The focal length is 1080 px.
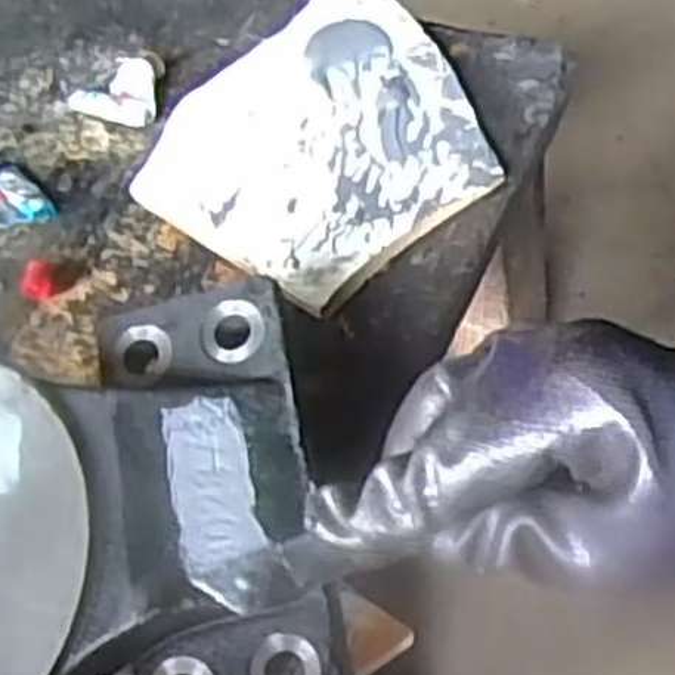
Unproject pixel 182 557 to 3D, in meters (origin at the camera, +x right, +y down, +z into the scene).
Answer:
(-0.044, 0.062, 0.306)

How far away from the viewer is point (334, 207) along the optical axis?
0.463 metres

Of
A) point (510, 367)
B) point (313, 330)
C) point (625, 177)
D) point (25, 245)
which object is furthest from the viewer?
point (625, 177)

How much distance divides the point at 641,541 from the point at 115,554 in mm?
144

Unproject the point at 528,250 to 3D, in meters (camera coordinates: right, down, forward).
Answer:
(0.113, -0.052, 0.642)

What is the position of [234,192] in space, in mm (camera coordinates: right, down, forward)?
(-45, -62, 473)

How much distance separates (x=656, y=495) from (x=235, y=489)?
0.121 metres

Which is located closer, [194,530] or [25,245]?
[194,530]

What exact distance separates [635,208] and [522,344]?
1.882 feet

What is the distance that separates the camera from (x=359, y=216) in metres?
0.460

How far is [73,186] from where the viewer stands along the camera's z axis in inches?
20.02

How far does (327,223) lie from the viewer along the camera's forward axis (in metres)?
0.459

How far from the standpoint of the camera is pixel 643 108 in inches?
35.20

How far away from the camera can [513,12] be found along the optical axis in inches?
40.02

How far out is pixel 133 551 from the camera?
30.4 centimetres

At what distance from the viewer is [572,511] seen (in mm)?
287

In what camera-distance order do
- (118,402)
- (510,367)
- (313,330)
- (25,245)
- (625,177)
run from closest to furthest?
(510,367), (118,402), (313,330), (25,245), (625,177)

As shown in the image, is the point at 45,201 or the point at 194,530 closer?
the point at 194,530

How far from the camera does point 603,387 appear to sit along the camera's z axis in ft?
0.889

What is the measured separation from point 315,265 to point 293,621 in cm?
17.9

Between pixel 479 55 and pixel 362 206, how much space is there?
0.377 feet

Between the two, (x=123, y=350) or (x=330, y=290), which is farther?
(x=330, y=290)

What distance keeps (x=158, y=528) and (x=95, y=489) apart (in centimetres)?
2.2
